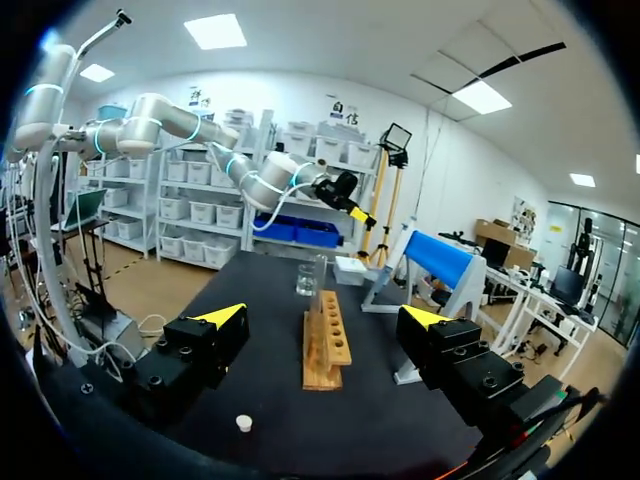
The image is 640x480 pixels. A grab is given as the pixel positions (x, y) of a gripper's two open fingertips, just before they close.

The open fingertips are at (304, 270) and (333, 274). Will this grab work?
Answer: Yes

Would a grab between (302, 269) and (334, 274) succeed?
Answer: Yes

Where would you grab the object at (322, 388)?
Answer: [[307, 270], [330, 273]]

